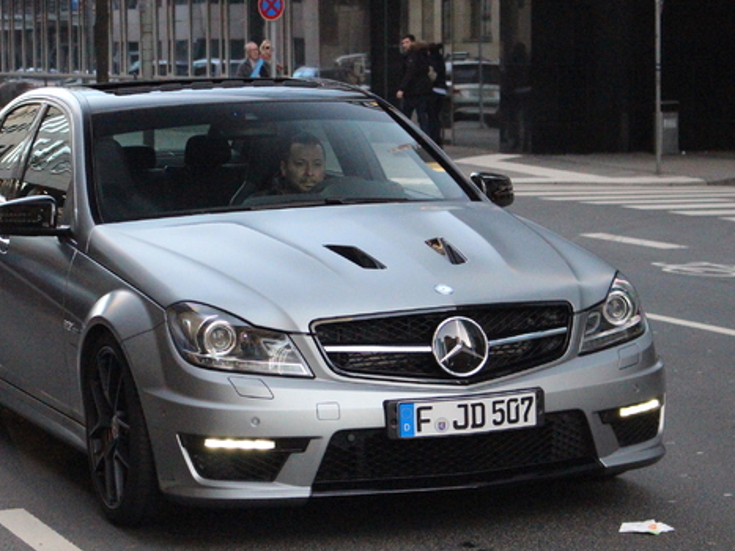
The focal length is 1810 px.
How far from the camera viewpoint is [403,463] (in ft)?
18.3

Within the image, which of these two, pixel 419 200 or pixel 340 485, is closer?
pixel 340 485

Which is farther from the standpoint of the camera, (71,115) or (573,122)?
(573,122)

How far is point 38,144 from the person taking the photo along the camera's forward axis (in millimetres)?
7296

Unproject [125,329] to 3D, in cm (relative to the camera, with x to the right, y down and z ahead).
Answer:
(-78, 17, 576)

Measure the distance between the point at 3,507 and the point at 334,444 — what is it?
1.47m

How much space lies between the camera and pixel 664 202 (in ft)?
67.7

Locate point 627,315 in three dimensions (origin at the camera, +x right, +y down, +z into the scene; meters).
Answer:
(0.86, 0.13, 6.04)

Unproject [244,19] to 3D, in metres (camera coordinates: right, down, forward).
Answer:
(-2.87, -5.98, 42.23)

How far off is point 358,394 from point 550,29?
24439 millimetres

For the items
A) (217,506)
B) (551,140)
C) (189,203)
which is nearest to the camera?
(217,506)

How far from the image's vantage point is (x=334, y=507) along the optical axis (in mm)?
6158

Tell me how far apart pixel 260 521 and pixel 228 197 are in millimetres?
1347

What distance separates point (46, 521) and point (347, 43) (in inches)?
1244

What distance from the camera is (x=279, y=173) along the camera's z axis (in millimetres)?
6836

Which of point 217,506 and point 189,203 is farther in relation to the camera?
point 189,203

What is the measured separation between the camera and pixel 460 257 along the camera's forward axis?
5960 millimetres

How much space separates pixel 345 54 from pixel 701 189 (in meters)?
15.4

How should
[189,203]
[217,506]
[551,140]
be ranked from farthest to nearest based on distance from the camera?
[551,140], [189,203], [217,506]

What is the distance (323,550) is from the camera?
562 cm

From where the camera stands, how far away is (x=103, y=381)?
5989 millimetres

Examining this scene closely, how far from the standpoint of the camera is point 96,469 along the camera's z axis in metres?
6.08

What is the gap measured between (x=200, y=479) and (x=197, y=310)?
0.52 m
